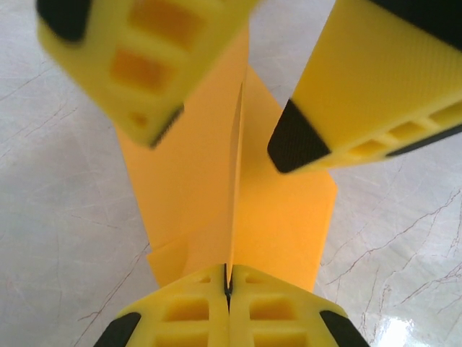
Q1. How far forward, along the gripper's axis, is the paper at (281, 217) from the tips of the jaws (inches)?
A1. 1.8

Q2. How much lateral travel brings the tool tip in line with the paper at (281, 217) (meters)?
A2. 0.026 right

